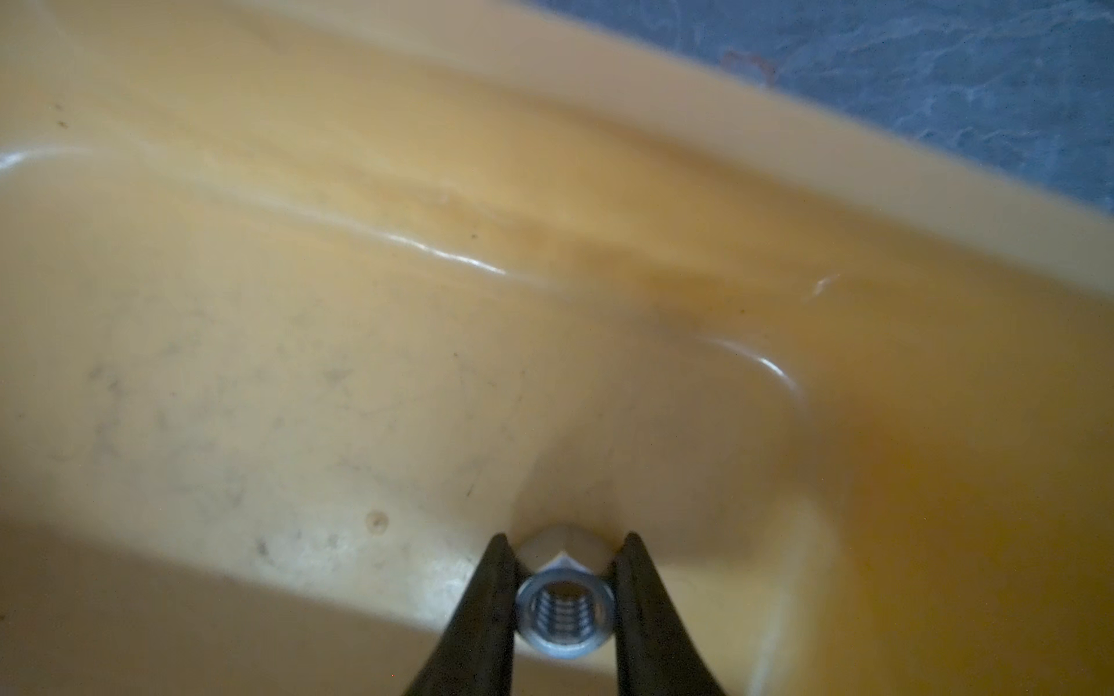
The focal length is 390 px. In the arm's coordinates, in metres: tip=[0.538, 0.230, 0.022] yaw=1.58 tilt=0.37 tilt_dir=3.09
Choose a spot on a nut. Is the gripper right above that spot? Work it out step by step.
Nut: at (563, 609)
Spot straight below the gripper: (561, 561)
Error right in the image: about 0.000 m
Error up in the image: about -0.008 m
Image right, in the arm's axes = (cos(yaw), sin(yaw)) = (cos(1.58), sin(1.58)) = (-0.009, 1.000)
Image up, in the arm's axes = (-sin(yaw), cos(yaw)) = (-1.000, -0.009)
Move = error right * image right + error up * image up = 0.000 * (-0.009, 1.000) + (-0.008) * (-1.000, -0.009) = (0.008, 0.000) m
Target = tip + move = (0.538, 0.230) + (0.008, 0.000) = (0.546, 0.230) m
Distance to move = sqrt(0.008^2 + 0.000^2) = 0.008 m
Lined up (within 0.02 m)? 0.008 < 0.02, so yes
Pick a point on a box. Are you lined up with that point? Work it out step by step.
Box: at (301, 362)
Spot straight below the gripper: (561, 561)
Error right in the image: about -0.062 m
Error up in the image: about 0.046 m
Image right, in the arm's axes = (cos(yaw), sin(yaw)) = (cos(1.58), sin(1.58)) = (-0.009, 1.000)
Image up, in the arm's axes = (-sin(yaw), cos(yaw)) = (-1.000, -0.009)
Move = error right * image right + error up * image up = -0.062 * (-0.009, 1.000) + 0.046 * (-1.000, -0.009) = (-0.045, -0.062) m
Target = tip + move = (0.538, 0.230) + (-0.045, -0.062) = (0.493, 0.168) m
Distance to move = sqrt((-0.045)^2 + (-0.062)^2) = 0.077 m
Lined up (within 0.02 m)? 0.077 >= 0.02, so no
